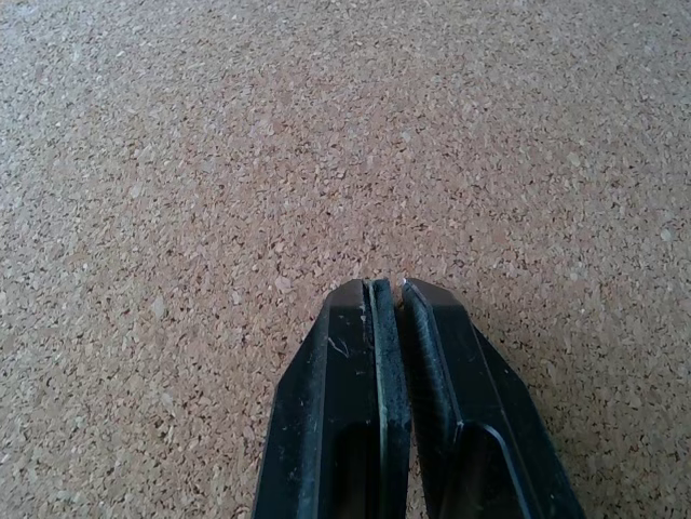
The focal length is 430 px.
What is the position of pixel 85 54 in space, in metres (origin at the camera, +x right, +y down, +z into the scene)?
(-0.095, -0.076, 0.153)

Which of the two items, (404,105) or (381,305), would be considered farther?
(404,105)

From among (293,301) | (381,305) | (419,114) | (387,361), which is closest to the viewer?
(387,361)

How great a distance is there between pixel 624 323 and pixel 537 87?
0.251ft

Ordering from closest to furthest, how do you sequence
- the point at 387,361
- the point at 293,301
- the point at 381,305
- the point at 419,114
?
the point at 387,361, the point at 381,305, the point at 293,301, the point at 419,114

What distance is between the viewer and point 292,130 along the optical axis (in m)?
0.132

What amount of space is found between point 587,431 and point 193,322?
0.316 feet

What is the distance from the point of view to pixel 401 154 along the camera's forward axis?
12.6 cm

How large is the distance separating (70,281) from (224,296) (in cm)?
4.4

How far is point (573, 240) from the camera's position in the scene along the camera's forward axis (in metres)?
0.111

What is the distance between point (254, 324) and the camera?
108 mm

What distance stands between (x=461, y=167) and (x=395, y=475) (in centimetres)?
8.8

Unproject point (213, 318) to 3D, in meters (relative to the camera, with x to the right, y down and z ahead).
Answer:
(-0.034, 0.014, 0.109)

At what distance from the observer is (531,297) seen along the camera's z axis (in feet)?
0.347

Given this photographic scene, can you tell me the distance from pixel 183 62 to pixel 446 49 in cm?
9.1

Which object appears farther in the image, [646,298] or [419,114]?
[419,114]

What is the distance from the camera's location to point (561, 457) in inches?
3.60

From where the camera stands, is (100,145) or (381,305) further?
(100,145)

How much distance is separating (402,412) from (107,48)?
166 mm

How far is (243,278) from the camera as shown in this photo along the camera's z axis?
11.3 cm

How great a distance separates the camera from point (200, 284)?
0.371 ft

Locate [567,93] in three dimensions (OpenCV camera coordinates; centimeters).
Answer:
(6.9, -5.2, 13.0)

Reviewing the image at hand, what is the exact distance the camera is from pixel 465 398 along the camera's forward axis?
6.1cm
